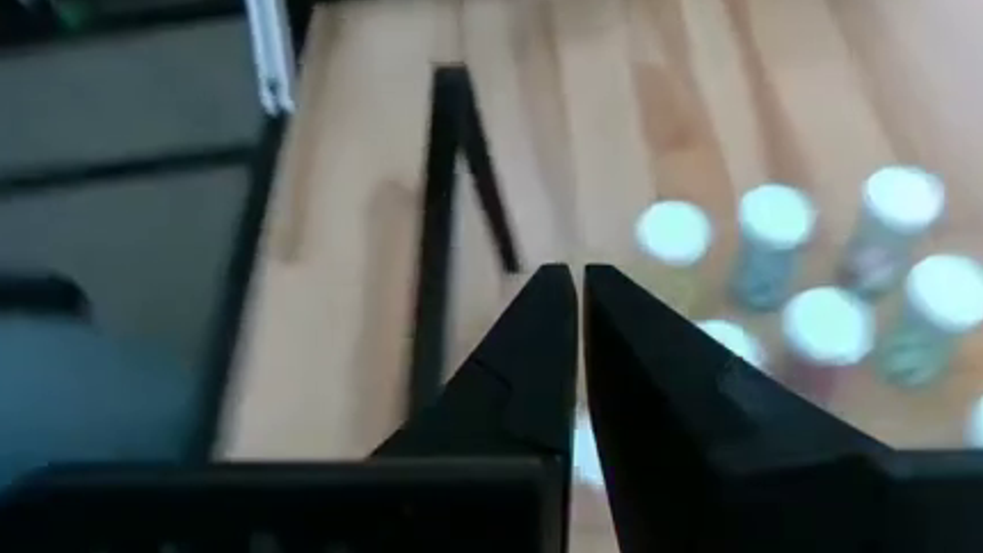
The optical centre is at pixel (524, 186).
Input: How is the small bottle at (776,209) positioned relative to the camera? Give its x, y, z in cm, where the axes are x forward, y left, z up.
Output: (28.2, -9.8, -1.2)
